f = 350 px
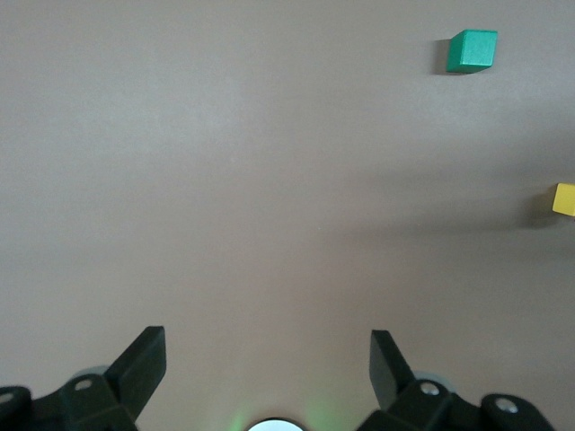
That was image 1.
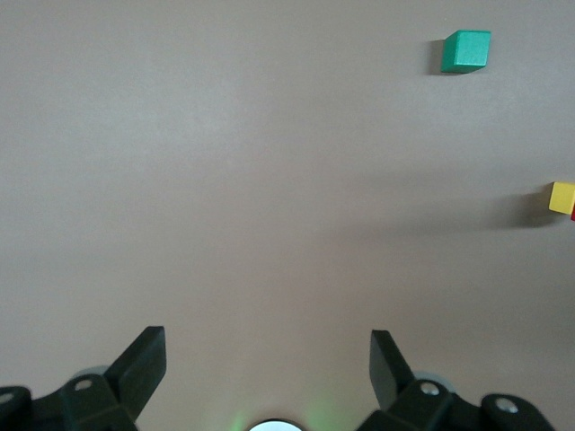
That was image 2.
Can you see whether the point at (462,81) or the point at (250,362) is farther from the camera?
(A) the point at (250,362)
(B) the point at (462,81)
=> A
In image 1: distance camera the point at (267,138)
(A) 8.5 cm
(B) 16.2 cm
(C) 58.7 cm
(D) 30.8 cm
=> C
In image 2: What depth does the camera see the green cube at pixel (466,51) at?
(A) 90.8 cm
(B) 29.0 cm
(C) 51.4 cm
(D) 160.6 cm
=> C
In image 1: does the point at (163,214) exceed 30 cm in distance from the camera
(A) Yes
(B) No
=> A
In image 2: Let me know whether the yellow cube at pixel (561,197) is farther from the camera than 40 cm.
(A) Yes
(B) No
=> A
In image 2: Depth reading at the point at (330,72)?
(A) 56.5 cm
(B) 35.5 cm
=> A
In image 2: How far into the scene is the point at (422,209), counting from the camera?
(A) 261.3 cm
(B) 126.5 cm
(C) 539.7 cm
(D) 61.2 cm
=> D
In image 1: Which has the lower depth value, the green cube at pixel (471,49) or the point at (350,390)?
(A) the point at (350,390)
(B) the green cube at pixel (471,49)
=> B
